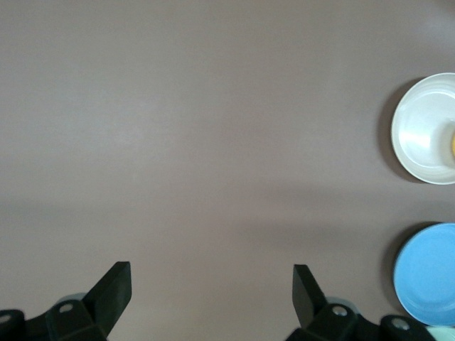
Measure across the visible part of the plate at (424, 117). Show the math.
Physical size ≈ 17.4 cm
Edge pixels: (423, 79), (423, 180)
Size in pixels = 180 - 79 = 101 px
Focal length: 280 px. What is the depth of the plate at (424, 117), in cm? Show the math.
Distance = focal length × physical size / size in pixels = 280 × 17.4 / 101 = 48.2 cm
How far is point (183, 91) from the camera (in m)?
0.474
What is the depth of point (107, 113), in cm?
47.0
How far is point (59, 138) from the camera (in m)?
0.469
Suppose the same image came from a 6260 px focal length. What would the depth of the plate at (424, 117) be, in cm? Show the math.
Distance = focal length × physical size / size in pixels = 6260 × 17.4 / 101 = 1078.5 cm
